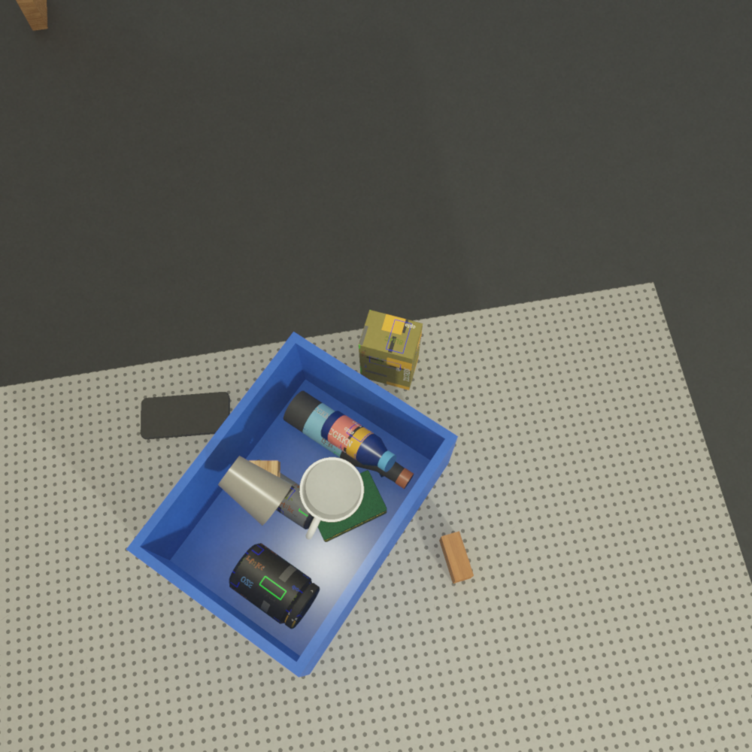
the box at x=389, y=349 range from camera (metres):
1.22
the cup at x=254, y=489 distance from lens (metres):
1.11
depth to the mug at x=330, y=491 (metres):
1.20
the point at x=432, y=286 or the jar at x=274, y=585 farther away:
point at x=432, y=286
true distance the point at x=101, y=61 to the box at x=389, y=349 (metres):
1.74
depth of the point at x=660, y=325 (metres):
1.39
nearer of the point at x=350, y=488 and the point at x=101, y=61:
point at x=350, y=488
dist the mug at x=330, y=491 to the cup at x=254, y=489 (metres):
0.14
